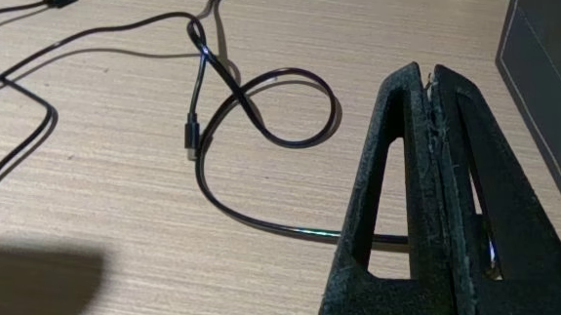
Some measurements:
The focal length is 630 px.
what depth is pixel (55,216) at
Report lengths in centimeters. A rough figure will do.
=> Approximately 38 cm.
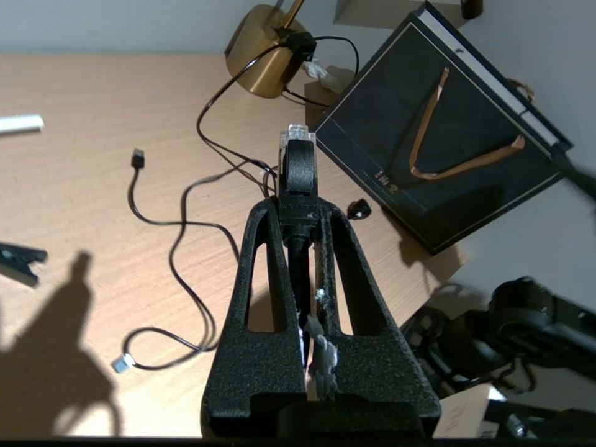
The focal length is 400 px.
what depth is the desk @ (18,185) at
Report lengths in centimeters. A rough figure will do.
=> Approximately 41 cm.
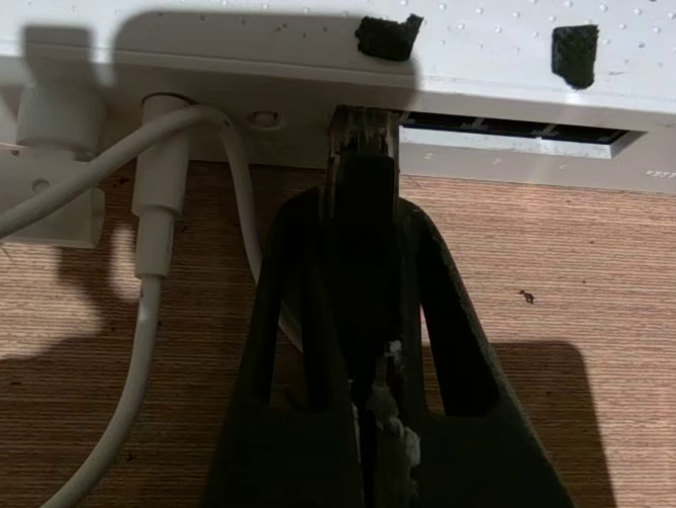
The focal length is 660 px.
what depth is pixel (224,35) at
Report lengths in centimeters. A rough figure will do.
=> Approximately 10 cm.
